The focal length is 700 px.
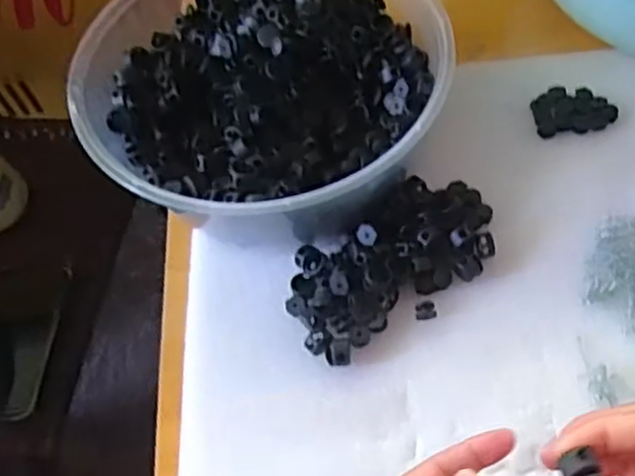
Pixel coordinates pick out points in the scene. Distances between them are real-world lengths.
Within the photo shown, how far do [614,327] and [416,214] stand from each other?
0.15 metres

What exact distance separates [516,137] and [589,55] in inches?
4.07

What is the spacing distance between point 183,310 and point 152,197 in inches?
3.88

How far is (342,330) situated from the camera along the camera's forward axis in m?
0.46

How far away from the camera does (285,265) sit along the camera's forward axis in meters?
0.50

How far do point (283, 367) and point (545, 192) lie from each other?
0.23m

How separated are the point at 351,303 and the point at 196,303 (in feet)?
0.36

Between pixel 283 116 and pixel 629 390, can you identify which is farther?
pixel 283 116

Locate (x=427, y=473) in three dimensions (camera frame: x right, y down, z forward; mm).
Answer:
(56, 118, 346)

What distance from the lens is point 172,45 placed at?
54.1cm

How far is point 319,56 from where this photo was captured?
512 mm

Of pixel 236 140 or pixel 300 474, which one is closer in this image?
pixel 300 474

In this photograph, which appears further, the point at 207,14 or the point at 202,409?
the point at 207,14

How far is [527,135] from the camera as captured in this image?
1.740 feet

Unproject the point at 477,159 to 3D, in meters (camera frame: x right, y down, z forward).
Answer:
(0.121, -0.060, 0.522)

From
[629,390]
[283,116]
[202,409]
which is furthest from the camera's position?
[283,116]

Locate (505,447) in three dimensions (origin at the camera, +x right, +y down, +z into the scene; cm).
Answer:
(9.8, 11.0, 35.4)

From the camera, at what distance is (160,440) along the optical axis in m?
0.47

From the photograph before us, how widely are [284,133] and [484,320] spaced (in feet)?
0.62

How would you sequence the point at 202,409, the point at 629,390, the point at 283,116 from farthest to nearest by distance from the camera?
1. the point at 283,116
2. the point at 202,409
3. the point at 629,390

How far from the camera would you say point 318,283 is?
478 millimetres

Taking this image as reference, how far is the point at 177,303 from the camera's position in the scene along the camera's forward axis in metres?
0.51

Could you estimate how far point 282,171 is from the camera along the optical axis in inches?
18.76
